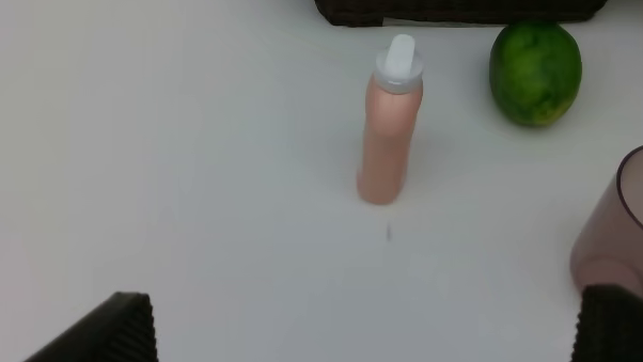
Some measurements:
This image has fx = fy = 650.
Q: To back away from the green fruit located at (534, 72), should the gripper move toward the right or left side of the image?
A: left
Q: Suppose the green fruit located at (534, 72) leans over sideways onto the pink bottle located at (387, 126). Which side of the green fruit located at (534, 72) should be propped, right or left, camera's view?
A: left
